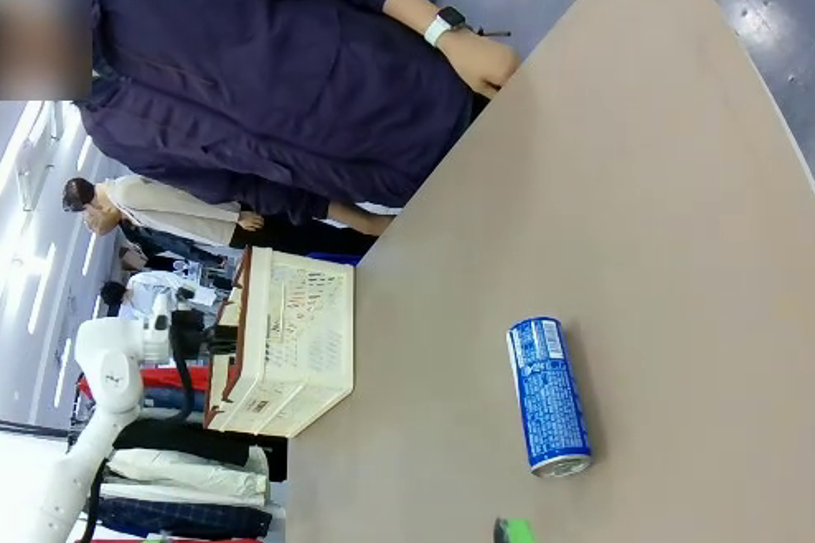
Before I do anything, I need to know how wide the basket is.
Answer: about 19.4cm
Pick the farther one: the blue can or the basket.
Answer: the basket
